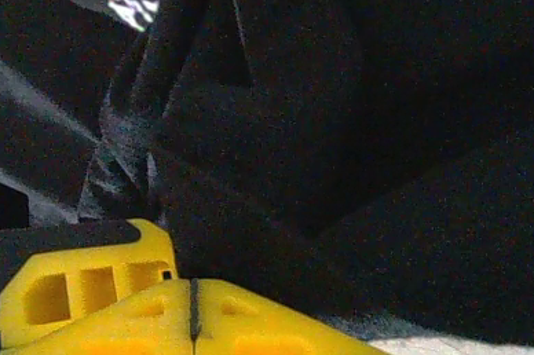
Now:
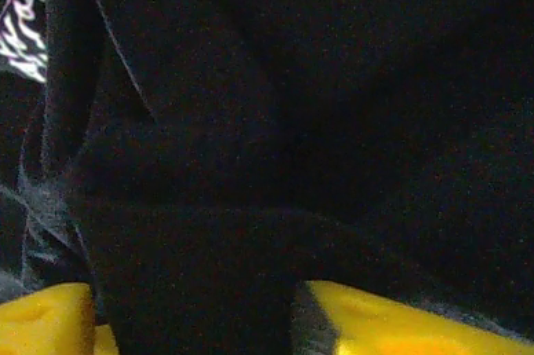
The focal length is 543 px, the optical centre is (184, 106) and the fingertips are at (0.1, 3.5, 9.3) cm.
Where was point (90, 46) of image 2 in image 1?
out of view
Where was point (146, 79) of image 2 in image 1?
[251, 33]
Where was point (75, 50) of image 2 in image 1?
out of view
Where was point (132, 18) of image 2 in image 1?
out of view
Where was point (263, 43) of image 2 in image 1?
[361, 21]
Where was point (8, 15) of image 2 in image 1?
out of view
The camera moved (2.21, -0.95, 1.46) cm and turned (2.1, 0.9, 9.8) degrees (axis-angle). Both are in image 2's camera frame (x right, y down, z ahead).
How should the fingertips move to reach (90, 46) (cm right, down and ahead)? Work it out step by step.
Match in image 1: out of view, so can't triangulate
Depth by eye ≈ 13.8 cm
Right of the camera = (x - centre x) · depth / focal length = (90 - 184) · 13.8 / 543 = -2.4 cm
Down from the camera = (y - centre y) · depth / focal length = (46 - 106) · 13.8 / 543 = -1.5 cm
Offset = (right, down, depth) - fingertips = (-2.4, -1.5, 13.8) - (0.1, 3.5, 9.3) = (-2.5, -5.0, 4.5) cm
Between the fingers? no
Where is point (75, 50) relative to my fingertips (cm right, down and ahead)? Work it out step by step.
Match in image 1: out of view, so can't triangulate
Depth by eye ≈ 13.8 cm
Right of the camera = (x - centre x) · depth / focal length = (75 - 184) · 13.8 / 543 = -2.8 cm
Down from the camera = (y - centre y) · depth / focal length = (50 - 106) · 13.8 / 543 = -1.4 cm
Offset = (right, down, depth) - fingertips = (-2.8, -1.4, 13.8) - (0.1, 3.5, 9.3) = (-2.9, -4.9, 4.5) cm
Between the fingers? no
